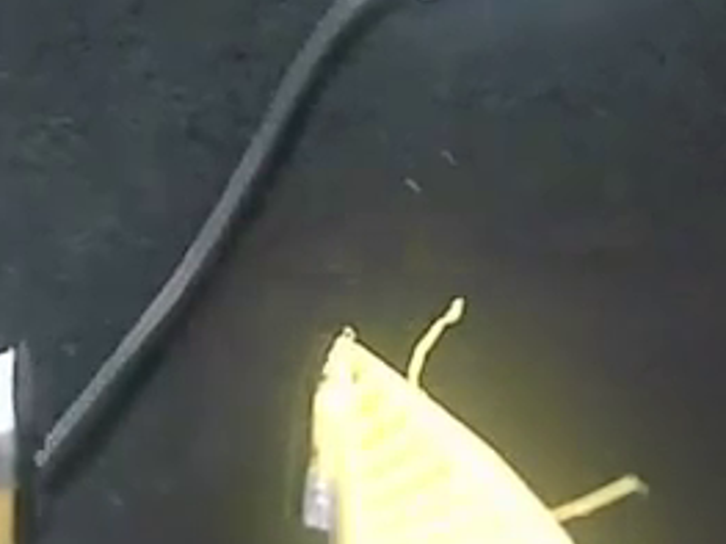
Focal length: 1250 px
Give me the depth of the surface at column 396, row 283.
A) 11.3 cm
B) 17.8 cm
B) 17.8 cm
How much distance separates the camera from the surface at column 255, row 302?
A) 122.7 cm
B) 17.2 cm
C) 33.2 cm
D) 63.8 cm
B) 17.2 cm
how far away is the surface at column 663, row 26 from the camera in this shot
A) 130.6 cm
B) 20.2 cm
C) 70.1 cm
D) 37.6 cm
B) 20.2 cm
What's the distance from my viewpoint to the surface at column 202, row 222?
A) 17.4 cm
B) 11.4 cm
A) 17.4 cm
